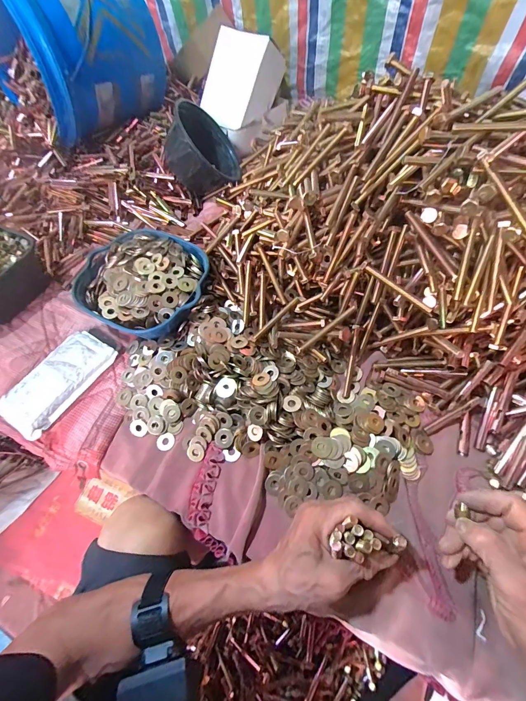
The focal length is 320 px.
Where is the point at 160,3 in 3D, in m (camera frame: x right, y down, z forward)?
(-0.279, -0.945, 0.865)

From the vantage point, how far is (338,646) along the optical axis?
2.028ft

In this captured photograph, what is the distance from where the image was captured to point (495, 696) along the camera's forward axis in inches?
12.25

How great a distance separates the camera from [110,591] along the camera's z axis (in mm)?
313

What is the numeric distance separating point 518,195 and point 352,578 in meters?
0.450

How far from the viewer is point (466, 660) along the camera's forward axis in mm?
322

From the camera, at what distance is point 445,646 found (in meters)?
0.324

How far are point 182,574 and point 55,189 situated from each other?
737 millimetres

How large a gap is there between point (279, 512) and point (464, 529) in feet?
0.653

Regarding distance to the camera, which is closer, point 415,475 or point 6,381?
point 415,475

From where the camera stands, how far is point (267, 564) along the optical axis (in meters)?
0.315

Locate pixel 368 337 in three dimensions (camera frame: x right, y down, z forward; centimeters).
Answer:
(15.5, -2.0, 46.7)

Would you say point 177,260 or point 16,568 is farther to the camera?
point 16,568

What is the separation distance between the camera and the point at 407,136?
392 millimetres

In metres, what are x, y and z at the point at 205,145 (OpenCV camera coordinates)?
(-0.119, -0.428, 0.661)

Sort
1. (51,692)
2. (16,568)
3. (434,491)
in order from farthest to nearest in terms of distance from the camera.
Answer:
(16,568) > (434,491) > (51,692)

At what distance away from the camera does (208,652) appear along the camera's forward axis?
65.8 cm

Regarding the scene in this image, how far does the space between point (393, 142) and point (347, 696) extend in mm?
931

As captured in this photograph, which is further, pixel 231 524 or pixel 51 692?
pixel 231 524

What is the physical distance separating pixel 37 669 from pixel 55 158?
0.864 m

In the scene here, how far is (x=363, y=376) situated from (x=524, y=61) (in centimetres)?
72.2

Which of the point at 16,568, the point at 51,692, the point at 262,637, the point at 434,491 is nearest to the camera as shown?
the point at 51,692

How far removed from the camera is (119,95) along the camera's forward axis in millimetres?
671
